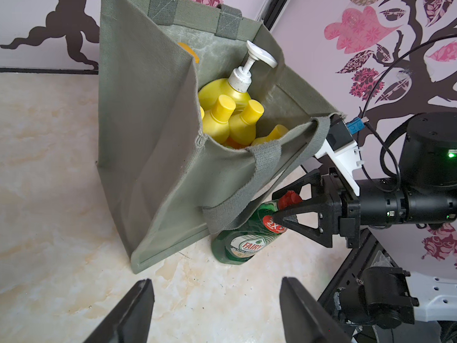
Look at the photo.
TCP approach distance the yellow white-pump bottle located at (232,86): 305 mm
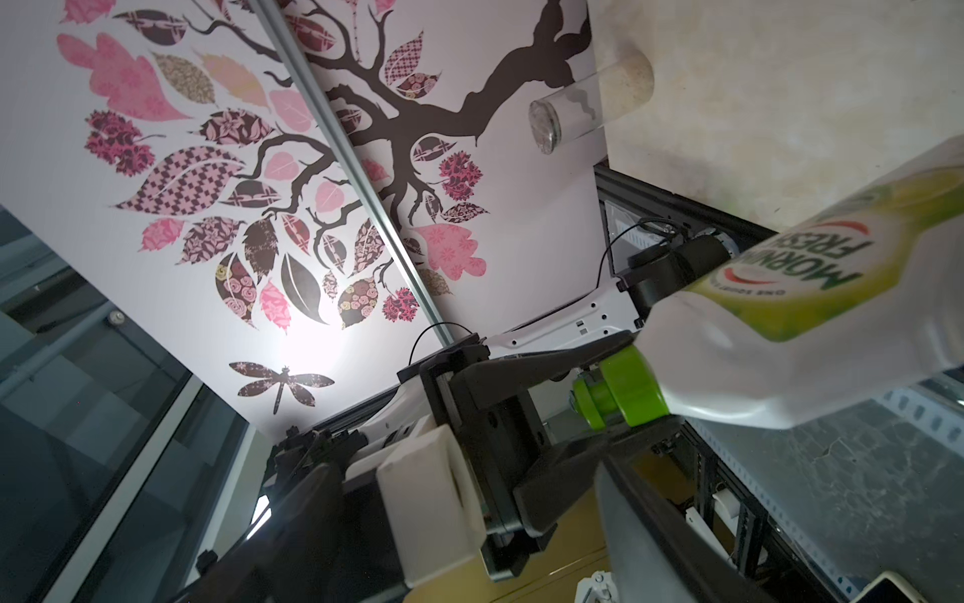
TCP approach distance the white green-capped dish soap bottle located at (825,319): 30 mm
